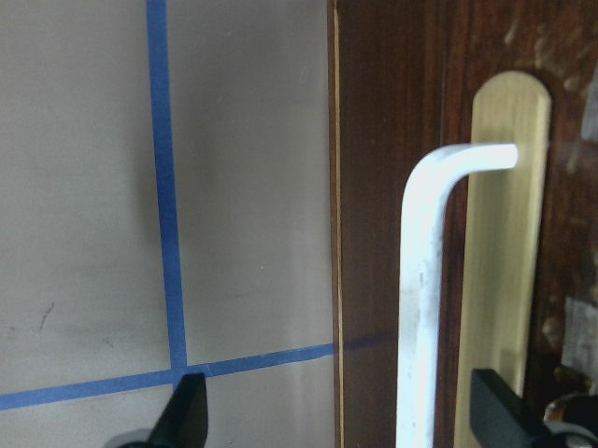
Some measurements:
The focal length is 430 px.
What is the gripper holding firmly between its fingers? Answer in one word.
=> Nothing
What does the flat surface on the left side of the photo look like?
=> It is a plain grey surface divided by blue lines, like tiles.
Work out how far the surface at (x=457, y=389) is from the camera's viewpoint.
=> 16.9 cm
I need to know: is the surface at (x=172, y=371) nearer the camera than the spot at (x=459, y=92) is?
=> no
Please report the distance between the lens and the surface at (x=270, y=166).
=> 26.9 cm
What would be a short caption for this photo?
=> White handle on dark brown wood
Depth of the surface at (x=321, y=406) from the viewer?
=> 31.9 cm
